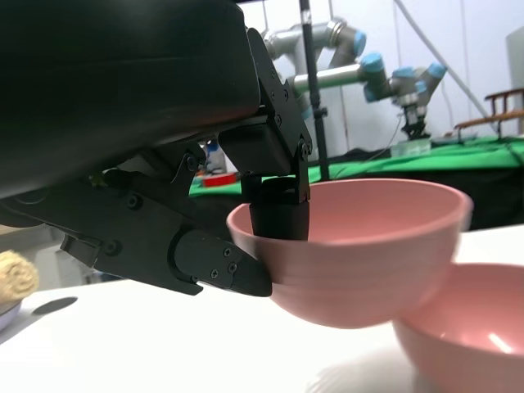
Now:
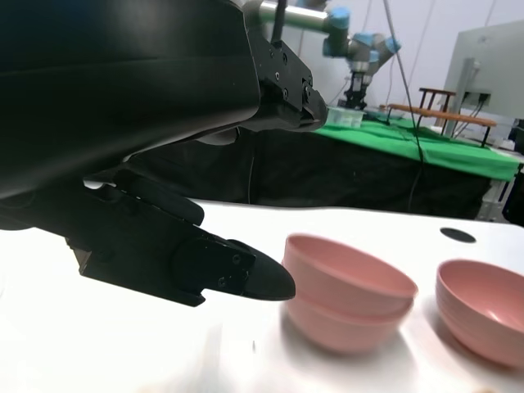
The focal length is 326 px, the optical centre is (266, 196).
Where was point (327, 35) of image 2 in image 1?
[365, 83]
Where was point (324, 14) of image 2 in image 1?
[356, 65]
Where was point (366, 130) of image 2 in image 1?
[440, 154]
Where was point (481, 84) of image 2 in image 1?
out of view
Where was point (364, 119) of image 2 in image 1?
[433, 146]
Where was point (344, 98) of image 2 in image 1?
[404, 137]
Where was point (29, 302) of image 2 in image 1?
out of view
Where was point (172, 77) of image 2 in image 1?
on the gripper
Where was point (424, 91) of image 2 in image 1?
[492, 98]
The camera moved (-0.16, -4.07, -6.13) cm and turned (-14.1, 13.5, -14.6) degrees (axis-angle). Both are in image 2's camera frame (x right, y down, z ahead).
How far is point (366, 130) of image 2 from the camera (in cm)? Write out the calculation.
Match in image 1: (440, 154)
Lens distortion: small
Corrected for the turn = (440, 154) rotated by (14.1, -13.5, 14.6) degrees = (371, 112)
Parallax in y = 112 − 130 = -18 px
Pixels from centre = 112 − 196 = -84 px
Depth = (focal length × move down − pixels from centre × move ahead) / parallax = (326 × (-4.07) − (-84) × (-6.13)) / (-18) = (-1326.82 − 514.92) / (-18) = -1841.74 / (-18) = 102.3 cm
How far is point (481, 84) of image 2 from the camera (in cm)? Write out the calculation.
Match in image 1: out of view, so can't triangulate
Estimated depth ≈ 142.4 cm
